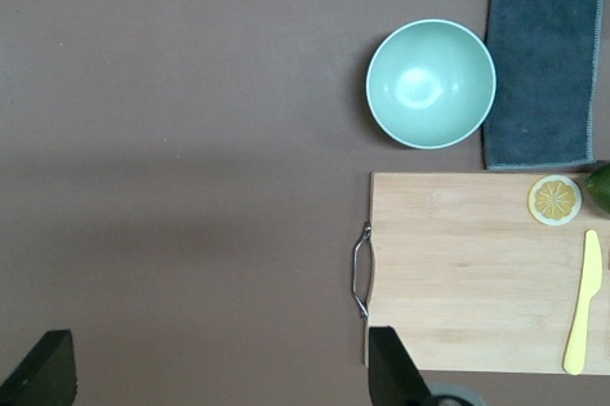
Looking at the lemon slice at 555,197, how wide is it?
I'd say 5.8 cm.

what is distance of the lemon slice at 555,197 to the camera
It's 56.0 cm away.

